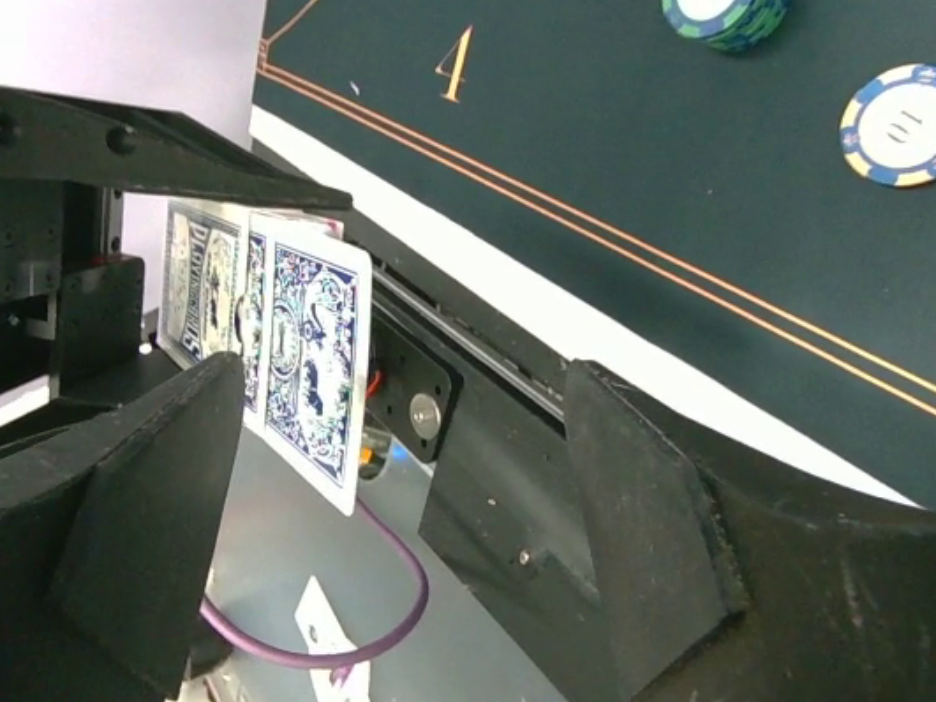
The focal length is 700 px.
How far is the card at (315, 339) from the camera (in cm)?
17.8
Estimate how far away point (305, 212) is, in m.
0.24
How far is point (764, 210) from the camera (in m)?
0.28
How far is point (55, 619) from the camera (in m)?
0.07
